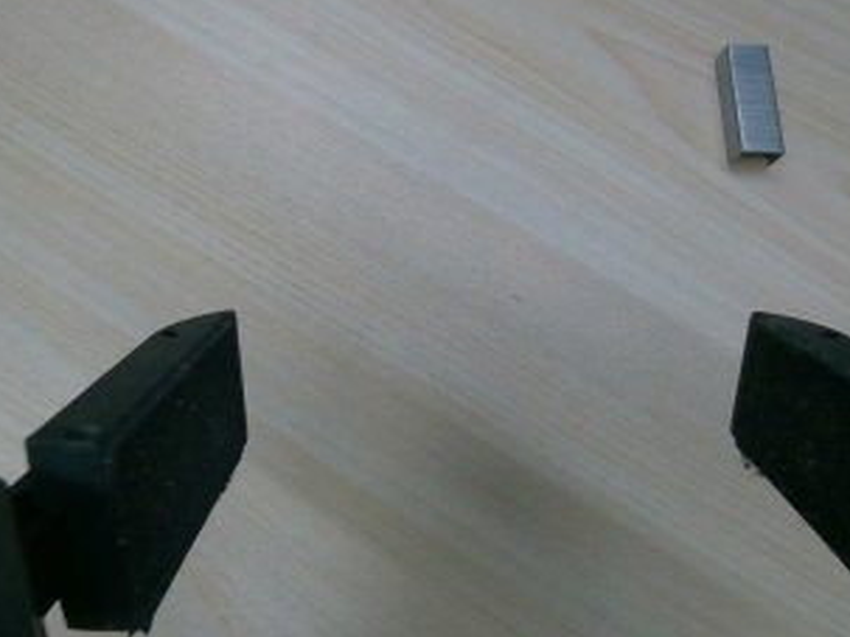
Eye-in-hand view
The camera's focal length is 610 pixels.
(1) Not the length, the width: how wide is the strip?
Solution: About 0.014 metres.
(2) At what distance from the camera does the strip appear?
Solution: About 0.175 metres.
